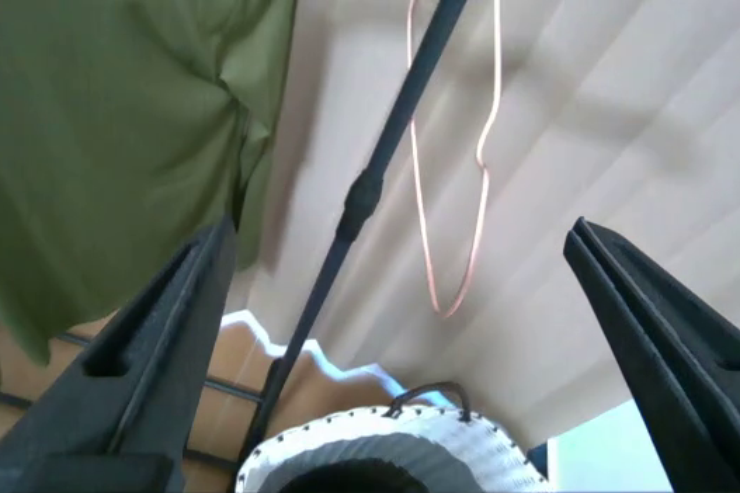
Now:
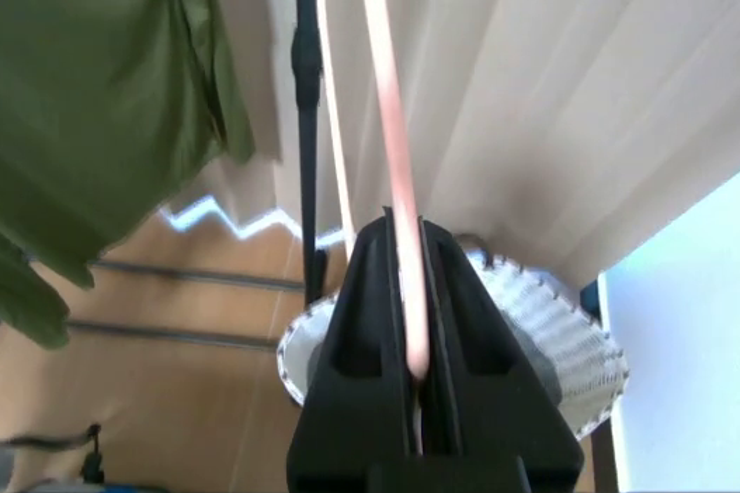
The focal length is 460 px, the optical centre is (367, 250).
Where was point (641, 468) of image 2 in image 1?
out of view
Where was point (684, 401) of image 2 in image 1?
out of view
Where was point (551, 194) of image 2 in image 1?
[514, 355]
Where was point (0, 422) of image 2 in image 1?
out of view
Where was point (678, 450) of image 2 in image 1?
out of view
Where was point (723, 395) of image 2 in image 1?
out of view
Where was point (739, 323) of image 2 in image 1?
out of view
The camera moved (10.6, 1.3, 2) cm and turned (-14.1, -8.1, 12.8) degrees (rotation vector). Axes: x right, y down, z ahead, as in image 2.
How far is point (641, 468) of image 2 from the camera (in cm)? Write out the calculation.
In image 1: out of view, so can't triangulate
Depth by eye ≈ 97.9 cm
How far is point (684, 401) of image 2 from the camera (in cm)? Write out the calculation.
In image 1: out of view, so can't triangulate
Depth by eye ≈ 88.0 cm
